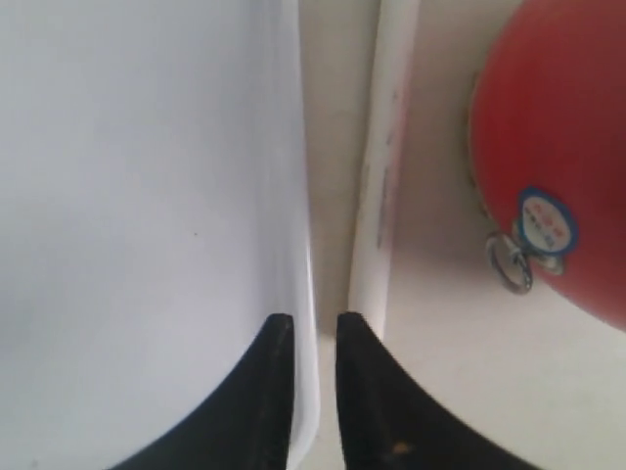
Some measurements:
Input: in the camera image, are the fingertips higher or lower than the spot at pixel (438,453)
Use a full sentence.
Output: The fingertips are higher in the camera image.
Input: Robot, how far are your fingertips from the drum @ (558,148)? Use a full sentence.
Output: The gap between the jaw tips and the drum @ (558,148) is about 8 centimetres.
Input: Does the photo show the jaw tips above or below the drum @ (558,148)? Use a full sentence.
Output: The jaw tips appear below the drum @ (558,148) in the photo.
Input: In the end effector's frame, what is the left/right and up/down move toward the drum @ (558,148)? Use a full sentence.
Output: The alignment correction needed for the drum @ (558,148) in the gripper's frame is 6 centimetres to the right and 5 centimetres up.
